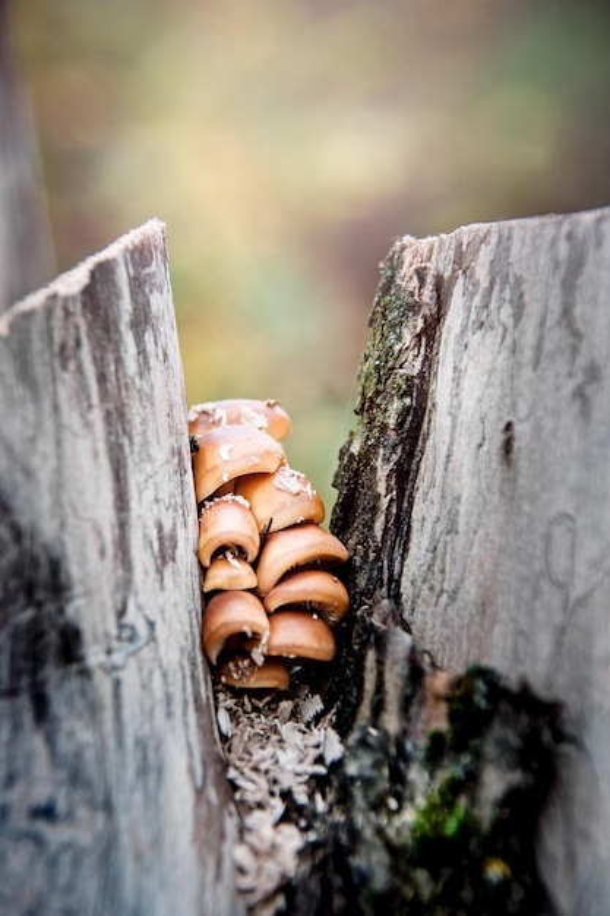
straight-line distance the brown mushroom cap at pixel (240,416) to the mushroom cluster at pixel (259,549) = 5.2 centimeters
the brown mushroom cap at pixel (240,416) measured length = 3.3 centimeters
the mushroom cluster size along longest axis = 8.0 centimeters
